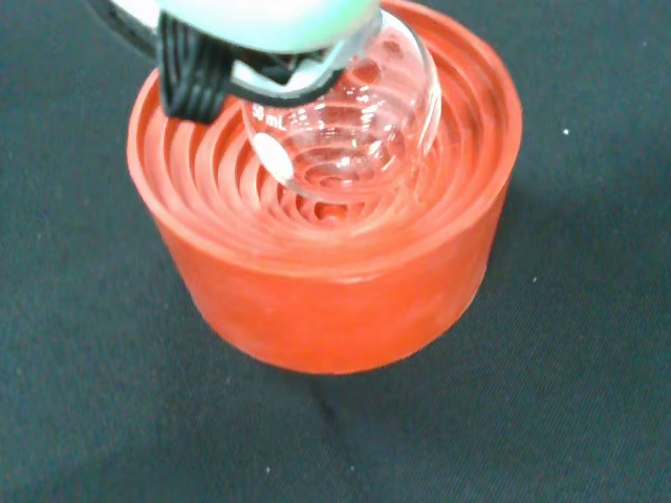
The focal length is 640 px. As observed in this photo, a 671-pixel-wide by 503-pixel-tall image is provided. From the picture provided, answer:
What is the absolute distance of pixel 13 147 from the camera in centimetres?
22.4

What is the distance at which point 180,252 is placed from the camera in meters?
0.147

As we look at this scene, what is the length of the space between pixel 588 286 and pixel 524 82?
85 mm

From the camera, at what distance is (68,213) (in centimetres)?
20.6

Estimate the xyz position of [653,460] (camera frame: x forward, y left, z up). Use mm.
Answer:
(155, -75, -50)

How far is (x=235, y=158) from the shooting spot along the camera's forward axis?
6.59 inches

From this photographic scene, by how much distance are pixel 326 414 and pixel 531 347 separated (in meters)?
0.058

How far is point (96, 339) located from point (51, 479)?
0.125ft

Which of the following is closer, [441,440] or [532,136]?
[441,440]

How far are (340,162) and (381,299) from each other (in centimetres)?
3.4

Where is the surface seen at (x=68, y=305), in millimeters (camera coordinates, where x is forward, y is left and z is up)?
(187, 78, -15)

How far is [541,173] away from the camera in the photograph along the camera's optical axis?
0.206 metres

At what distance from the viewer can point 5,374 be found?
0.176 metres

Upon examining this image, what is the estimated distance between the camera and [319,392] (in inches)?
6.63

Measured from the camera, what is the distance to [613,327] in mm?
175

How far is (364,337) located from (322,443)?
0.029 m

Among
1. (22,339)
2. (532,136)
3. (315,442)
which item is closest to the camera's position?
(315,442)

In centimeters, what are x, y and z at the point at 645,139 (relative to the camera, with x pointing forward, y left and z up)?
(21.2, -10.0, 3.7)

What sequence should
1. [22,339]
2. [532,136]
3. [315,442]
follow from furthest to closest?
[532,136] > [22,339] > [315,442]

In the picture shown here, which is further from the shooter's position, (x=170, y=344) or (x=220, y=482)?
(x=170, y=344)

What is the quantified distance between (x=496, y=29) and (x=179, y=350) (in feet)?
0.552

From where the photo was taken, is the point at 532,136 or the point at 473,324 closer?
the point at 473,324

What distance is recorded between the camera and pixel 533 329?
176 mm
